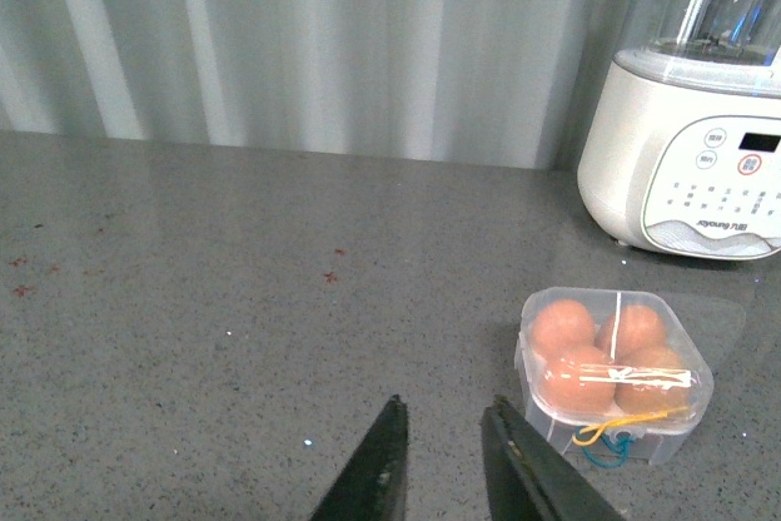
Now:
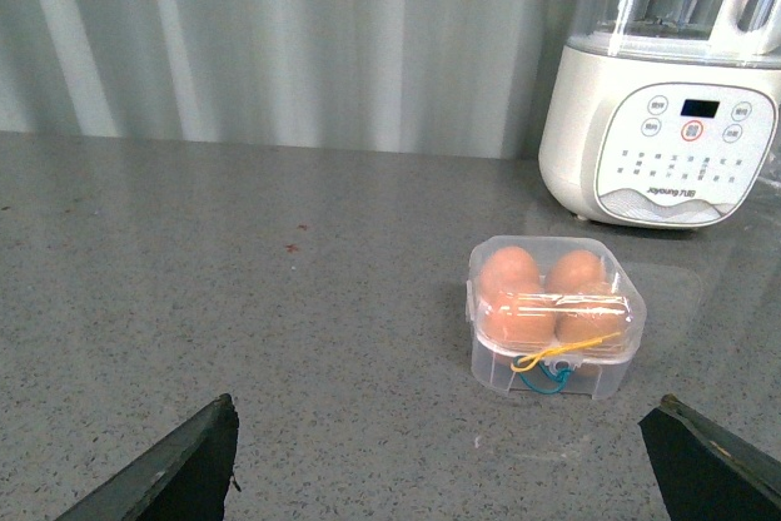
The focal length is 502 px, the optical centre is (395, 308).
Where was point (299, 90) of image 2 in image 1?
[330, 96]
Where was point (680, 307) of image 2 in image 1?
[730, 352]
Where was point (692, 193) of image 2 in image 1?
[744, 227]
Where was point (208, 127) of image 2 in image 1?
[234, 129]
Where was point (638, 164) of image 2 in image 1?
[690, 196]
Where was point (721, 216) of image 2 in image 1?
[772, 249]
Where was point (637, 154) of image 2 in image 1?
[689, 187]
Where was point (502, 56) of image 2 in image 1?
[541, 65]
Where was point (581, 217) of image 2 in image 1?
[622, 242]
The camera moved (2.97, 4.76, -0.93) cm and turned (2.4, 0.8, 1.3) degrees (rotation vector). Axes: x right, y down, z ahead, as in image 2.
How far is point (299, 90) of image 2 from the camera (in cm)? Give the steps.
Same point in image 1: (330, 96)
Lens distortion: small
Without the rotation = (330, 96) rotated by (-2.4, -0.8, -1.3) degrees = (320, 122)
Shift in y = 122 - 90 = 32 px
Pixels from centre = 122 - 308 = -186 px
Depth = (focal length * move down - pixels from centre * move ahead) / shift = (502 * 4.76 - (-186) * (-0.93)) / 32 = (2389.52 - 172.98) / 32 = 2216.54 / 32 = 69.3 cm
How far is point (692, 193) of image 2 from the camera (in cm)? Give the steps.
Same point in image 1: (744, 227)
Lens distortion: small
Without the rotation = (744, 227) rotated by (-2.4, -0.8, -1.3) degrees = (730, 241)
Shift in y = 241 - 193 = 48 px
Pixels from centre = 241 - 308 = -67 px
Depth = (focal length * move down - pixels from centre * move ahead) / shift = (502 * 4.76 - (-67) * (-0.93)) / 48 = (2389.52 - 62.31) / 48 = 2327.21 / 48 = 48.5 cm
